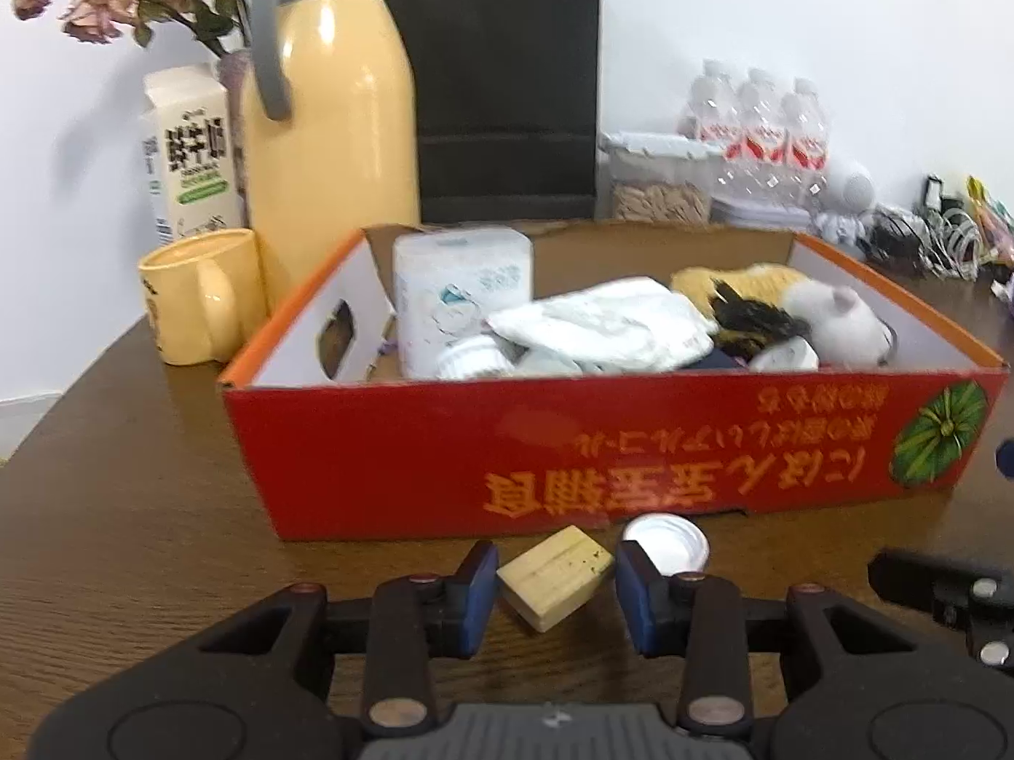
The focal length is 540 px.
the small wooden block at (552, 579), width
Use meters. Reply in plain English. Side to side, the width of the small wooden block at (552, 579) is about 0.022 meters.
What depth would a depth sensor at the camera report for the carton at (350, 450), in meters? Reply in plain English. The distance between the lens and the carton at (350, 450) is 0.170 meters.
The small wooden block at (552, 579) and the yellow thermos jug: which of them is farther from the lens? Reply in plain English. Ranking the small wooden block at (552, 579) and the yellow thermos jug by depth, the farther comes out as the yellow thermos jug.
